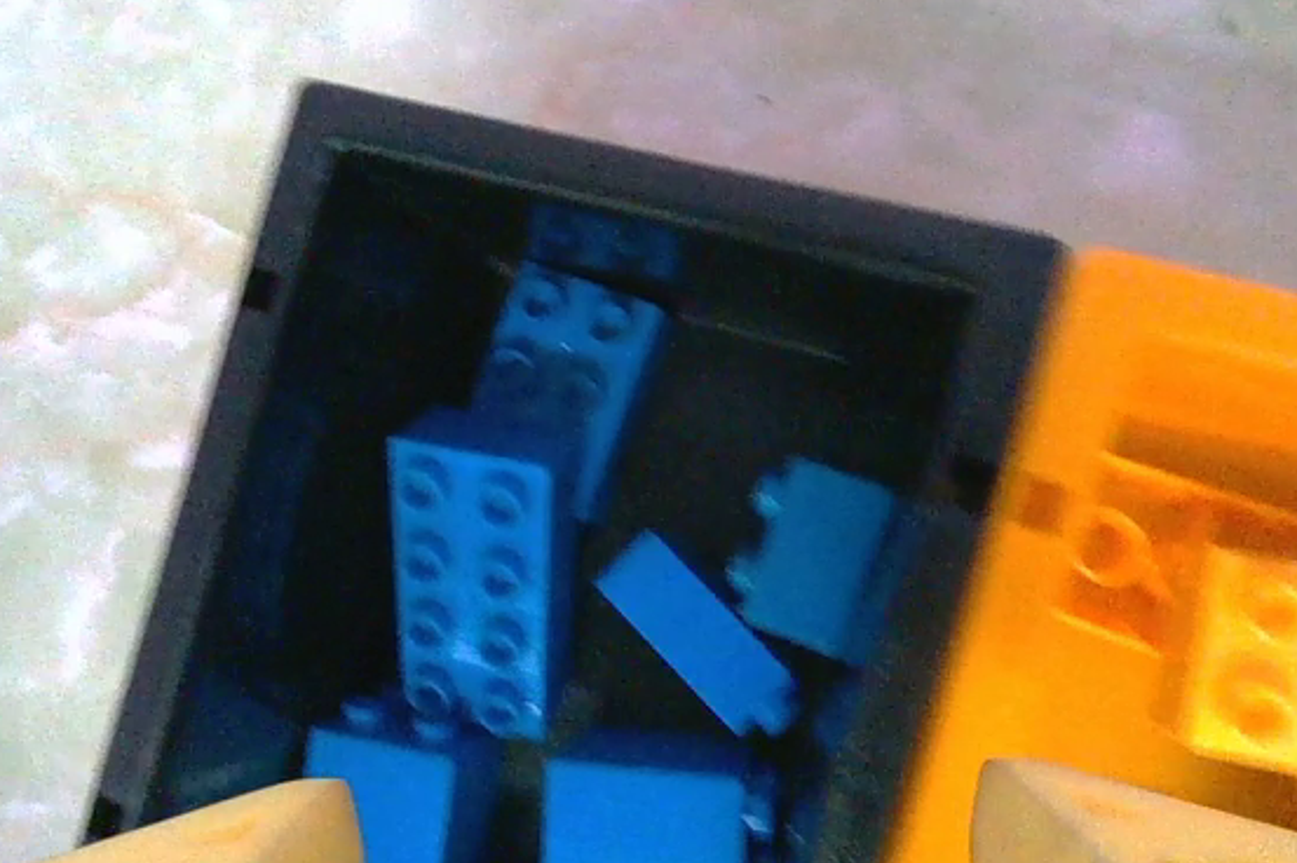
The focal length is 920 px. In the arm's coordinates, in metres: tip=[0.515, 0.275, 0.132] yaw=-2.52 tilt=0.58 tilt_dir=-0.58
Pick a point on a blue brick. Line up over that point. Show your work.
Blue brick: pixel (657, 594)
Going straight down, the gripper lands at: (759, 689)
Gap right in the picture ≈ -0.019 m
Gap up in the picture ≈ 0.018 m
Picture right, in the arm's axes = (cos(yaw), sin(yaw)) = (cos(-2.52), sin(-2.52)) = (-0.813, -0.582)
Picture up, in the arm's axes = (-sin(yaw), cos(yaw)) = (0.582, -0.813)
Move = gap right × picture right + gap up × picture up = -0.019 × (-0.813, -0.582) + 0.018 × (0.582, -0.813) = (0.026, -0.004) m
Goal = tip + move = (0.515, 0.275) + (0.026, -0.004) = (0.541, 0.271) m
Length of the move = √(0.026² + (-0.004)²) = 0.026 m
Lined up to begin with (within 0.02 m)? 0.026 ≥ 0.02, so no
